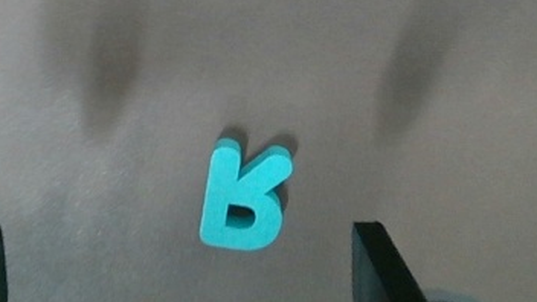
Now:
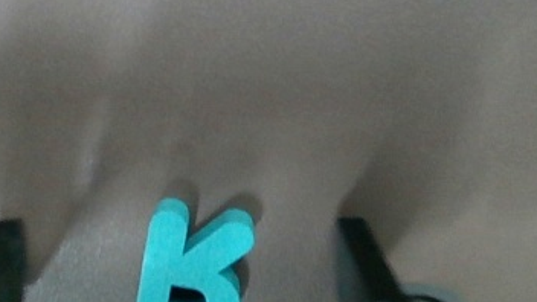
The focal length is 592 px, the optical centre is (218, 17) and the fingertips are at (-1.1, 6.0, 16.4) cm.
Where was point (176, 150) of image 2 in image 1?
[228, 100]
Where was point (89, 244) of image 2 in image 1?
[162, 175]
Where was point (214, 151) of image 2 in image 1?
[260, 101]
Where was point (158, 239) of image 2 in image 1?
[218, 169]
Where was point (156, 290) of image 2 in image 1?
[217, 207]
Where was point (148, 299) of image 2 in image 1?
[211, 214]
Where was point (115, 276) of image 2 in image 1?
[183, 198]
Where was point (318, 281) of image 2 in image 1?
[342, 200]
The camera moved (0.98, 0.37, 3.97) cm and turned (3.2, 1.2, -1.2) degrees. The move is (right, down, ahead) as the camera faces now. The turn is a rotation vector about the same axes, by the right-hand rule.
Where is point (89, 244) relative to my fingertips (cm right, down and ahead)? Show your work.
Match in image 1: (162, 175)
Lens distortion: small
With the camera's turn undone = (162, 175) rotated by (-3.2, -1.2, 1.2) degrees = (145, 210)
Shift in x = 145 − 89 = 56 px
Pixels from centre = 145 − 218 = -73 px
Depth = (focal length × move right − pixels from centre × move ahead) / shift = (592 × 0.98 − (-73) × 3.97) / 56 = (580.16 − (-289.81)) / 56 = 869.97 / 56 = 15.5 cm
Right of the camera = (x − centre x) × depth / focal length = (89 − 218) × 15.5 / 592 = -3.4 cm
Down from the camera = (y − centre y) × depth / focal length = (244 − 17) × 15.5 / 592 = 5.9 cm
Offset = (right, down, depth) − fingertips = (-3.4, 5.9, 15.5) − (-1.1, 6.0, 16.4) = (-2.3, -0.1, -0.9) cm
Between the fingers? maybe
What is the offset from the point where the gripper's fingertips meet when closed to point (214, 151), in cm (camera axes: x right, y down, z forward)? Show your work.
Match in image 1: (260, 101)
Lens distortion: small
With the camera's turn undone = (260, 101) rotated by (-3.2, -1.2, 1.2) degrees = (246, 136)
Shift in x = 246 − 214 = 32 px
Pixels from centre = 246 − 218 = 28 px
Depth = (focal length × move right − pixels from centre × move ahead) / shift = (592 × 0.98 − 28 × 3.97) / 32 = (580.16 − 111.16) / 32 = 469 / 32 = 14.7 cm
Right of the camera = (x − centre x) × depth / focal length = (214 − 218) × 14.7 / 592 = -0.1 cm
Down from the camera = (y − centre y) × depth / focal length = (151 − 17) × 14.7 / 592 = 3.3 cm
Offset = (right, down, depth) − fingertips = (-0.1, 3.3, 14.7) − (-1.1, 6.0, 16.4) = (1.0, -2.7, -1.7) cm
Between the fingers? no
